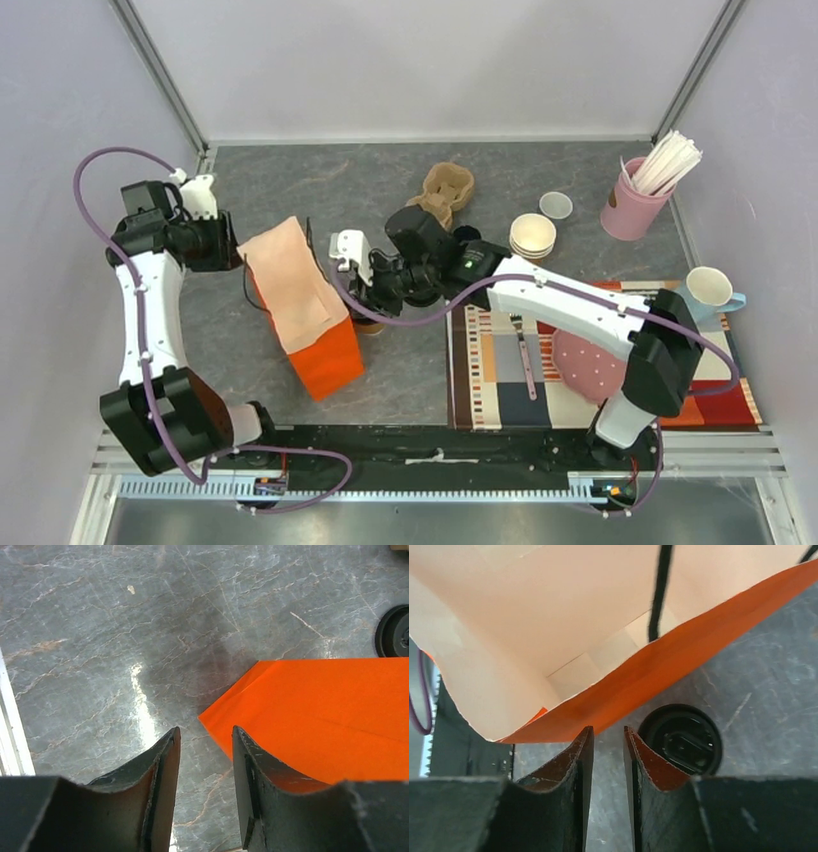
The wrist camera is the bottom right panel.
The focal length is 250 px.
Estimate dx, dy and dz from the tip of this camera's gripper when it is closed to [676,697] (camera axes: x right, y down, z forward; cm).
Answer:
(9.3, -2.4, 20.6)

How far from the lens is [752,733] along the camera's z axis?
0.342 metres

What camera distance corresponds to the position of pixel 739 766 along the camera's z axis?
33.4 cm

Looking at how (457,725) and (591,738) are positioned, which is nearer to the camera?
(591,738)

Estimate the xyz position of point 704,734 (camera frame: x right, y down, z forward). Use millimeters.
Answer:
(90, 35, 244)

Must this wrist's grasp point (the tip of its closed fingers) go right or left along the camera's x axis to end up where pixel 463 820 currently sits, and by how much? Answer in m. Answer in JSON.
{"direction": "left", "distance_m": 0.017}

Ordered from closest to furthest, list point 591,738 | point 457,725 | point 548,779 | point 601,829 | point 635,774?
point 548,779
point 635,774
point 591,738
point 601,829
point 457,725

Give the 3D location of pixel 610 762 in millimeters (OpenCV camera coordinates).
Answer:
(-2, 87, 341)

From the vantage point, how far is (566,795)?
2.73 inches

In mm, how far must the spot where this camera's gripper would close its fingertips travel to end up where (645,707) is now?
210

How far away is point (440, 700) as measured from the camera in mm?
361

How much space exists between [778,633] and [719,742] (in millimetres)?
233

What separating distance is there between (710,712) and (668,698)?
0.199 ft

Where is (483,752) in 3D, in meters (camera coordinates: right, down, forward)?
(-0.180, 0.074, 0.347)

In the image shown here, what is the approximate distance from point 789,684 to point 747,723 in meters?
0.086

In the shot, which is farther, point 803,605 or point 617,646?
point 803,605

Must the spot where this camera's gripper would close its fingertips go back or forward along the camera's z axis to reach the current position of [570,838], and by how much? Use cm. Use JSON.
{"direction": "back", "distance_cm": 7.3}

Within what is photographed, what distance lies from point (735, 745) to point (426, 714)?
0.441m

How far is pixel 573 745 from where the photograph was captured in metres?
0.115

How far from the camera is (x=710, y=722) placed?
0.251 meters

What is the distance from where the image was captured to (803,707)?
0.346m

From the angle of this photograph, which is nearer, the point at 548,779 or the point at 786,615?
the point at 548,779

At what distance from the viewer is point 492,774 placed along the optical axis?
342mm

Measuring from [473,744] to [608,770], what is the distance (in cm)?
19.2

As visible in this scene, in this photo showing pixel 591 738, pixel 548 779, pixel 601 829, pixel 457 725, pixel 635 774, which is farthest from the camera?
pixel 457 725

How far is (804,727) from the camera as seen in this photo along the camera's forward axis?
341 millimetres

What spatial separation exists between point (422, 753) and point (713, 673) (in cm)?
43.1
